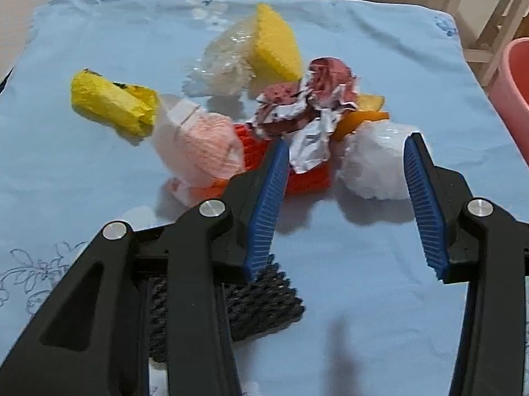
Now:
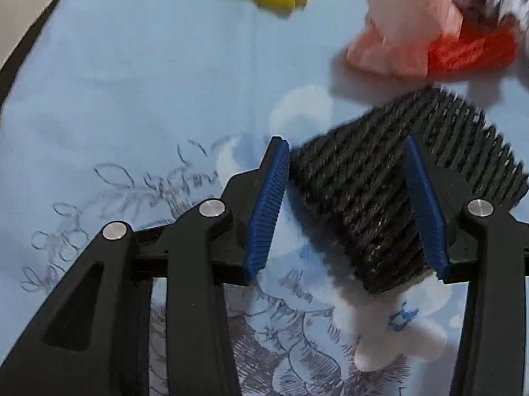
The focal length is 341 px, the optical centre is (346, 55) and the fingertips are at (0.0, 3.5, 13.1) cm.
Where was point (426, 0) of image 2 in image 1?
[196, 158]
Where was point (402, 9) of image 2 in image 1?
[184, 163]
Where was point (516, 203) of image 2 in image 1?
[274, 331]
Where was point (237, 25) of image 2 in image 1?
[101, 150]
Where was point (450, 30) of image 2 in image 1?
[227, 176]
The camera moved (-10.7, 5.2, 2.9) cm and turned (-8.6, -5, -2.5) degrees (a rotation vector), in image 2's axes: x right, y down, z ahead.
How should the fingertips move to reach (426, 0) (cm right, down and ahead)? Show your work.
In image 1: (196, 158)
Lens distortion: too large to triangulate
Depth by eye: about 15.5 cm
Right of the camera: about 3.8 cm
Down from the camera: about -2.6 cm
Offset = (right, down, depth) - fingertips = (3.8, -2.6, 15.5) - (0.0, 3.5, 13.1) = (3.8, -6.1, 2.4) cm
Would the fingertips close on that exact spot? no
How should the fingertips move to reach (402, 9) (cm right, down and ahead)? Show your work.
In image 1: (184, 163)
Lens distortion: too large to triangulate
Depth by eye: about 15.8 cm
Right of the camera = (x - centre x) * depth / focal length = (402 - 346) * 15.8 / 341 = 2.6 cm
Down from the camera = (y - centre y) * depth / focal length = (9 - 55) * 15.8 / 341 = -2.1 cm
Offset = (right, down, depth) - fingertips = (2.6, -2.1, 15.8) - (0.0, 3.5, 13.1) = (2.6, -5.6, 2.7) cm
Would the fingertips close on that exact spot? no
